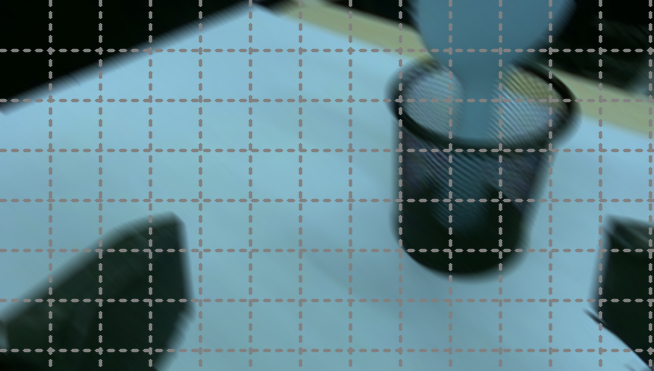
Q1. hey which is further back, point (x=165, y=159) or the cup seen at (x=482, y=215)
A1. point (x=165, y=159)

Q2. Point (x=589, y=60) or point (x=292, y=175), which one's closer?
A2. point (x=292, y=175)

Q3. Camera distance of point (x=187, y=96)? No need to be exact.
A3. 0.43 meters

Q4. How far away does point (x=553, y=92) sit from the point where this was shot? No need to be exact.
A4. 0.22 meters

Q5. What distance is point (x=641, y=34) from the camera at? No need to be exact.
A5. 1.61 meters

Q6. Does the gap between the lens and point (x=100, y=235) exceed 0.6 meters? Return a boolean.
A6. false

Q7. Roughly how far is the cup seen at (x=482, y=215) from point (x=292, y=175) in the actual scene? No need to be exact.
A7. 0.16 meters

